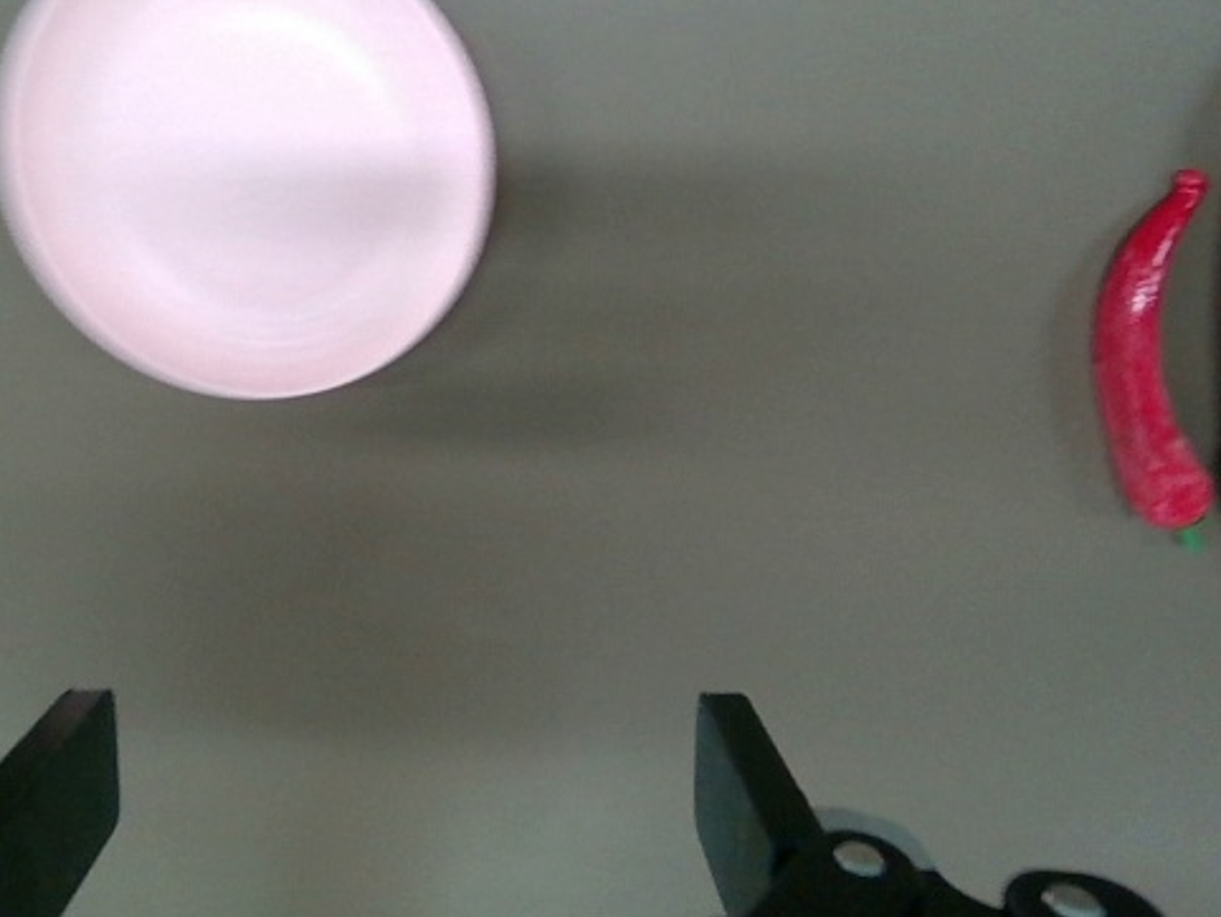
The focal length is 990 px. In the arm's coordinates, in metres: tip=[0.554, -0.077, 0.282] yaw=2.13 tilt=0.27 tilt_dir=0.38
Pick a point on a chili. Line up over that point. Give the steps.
Chili: pixel (1148, 391)
Going straight down, the gripper lands at: (478, 255)
Offset right in the image: about 0.294 m
Offset up in the image: about -0.059 m
Image right, in the arm's axes = (cos(yaw), sin(yaw)) = (cos(2.13), sin(2.13)) = (-0.531, 0.848)
Image up, in the arm's axes = (-sin(yaw), cos(yaw)) = (-0.848, -0.531)
Move = offset right * image right + offset up * image up = 0.294 * (-0.531, 0.848) + (-0.059) * (-0.848, -0.531) = (-0.106, 0.281) m
Goal = tip + move = (0.554, -0.077) + (-0.106, 0.281) = (0.448, 0.204) m
Length of the move = sqrt((-0.106)^2 + 0.281^2) = 0.300 m
Lined up before moving (within 0.02 m)? 0.300 >= 0.02, so no
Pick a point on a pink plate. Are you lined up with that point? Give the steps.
Pink plate: pixel (241, 150)
Going straight down, the gripper lands at: (478, 255)
Offset right in the image: about -0.101 m
Offset up in the image: about 0.048 m
Image right, in the arm's axes = (cos(yaw), sin(yaw)) = (cos(2.13), sin(2.13)) = (-0.531, 0.848)
Image up, in the arm's axes = (-sin(yaw), cos(yaw)) = (-0.848, -0.531)
Move = offset right * image right + offset up * image up = -0.101 * (-0.531, 0.848) + 0.048 * (-0.848, -0.531) = (0.013, -0.111) m
Goal = tip + move = (0.554, -0.077) + (0.013, -0.111) = (0.567, -0.188) m
Length of the move = sqrt(0.013^2 + (-0.111)^2) = 0.112 m
Lined up (within 0.02 m)? 0.112 >= 0.02, so no
